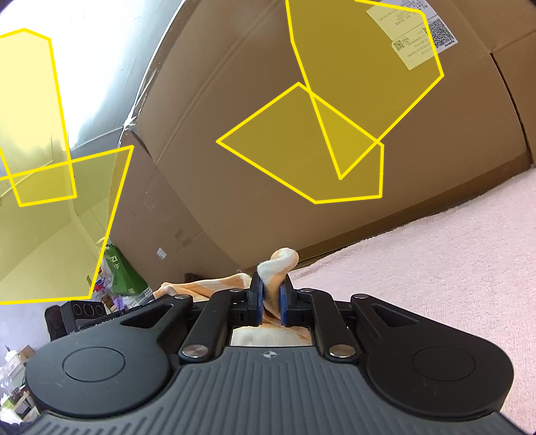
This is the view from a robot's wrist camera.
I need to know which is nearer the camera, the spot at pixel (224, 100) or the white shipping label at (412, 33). white shipping label at (412, 33)
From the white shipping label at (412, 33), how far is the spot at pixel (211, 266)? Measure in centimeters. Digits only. 71.6
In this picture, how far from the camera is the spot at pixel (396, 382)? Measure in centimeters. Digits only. 4.3
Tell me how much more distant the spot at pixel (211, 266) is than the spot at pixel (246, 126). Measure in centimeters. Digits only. 33.8
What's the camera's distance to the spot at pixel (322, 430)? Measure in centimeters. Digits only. 3.3
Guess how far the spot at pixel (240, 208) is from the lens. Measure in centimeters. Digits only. 49.6
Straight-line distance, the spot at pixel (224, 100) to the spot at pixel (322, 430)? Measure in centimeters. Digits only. 41.6
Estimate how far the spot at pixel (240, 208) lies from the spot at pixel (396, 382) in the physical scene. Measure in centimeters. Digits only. 46.5
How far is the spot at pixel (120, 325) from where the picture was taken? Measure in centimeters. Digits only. 6.1
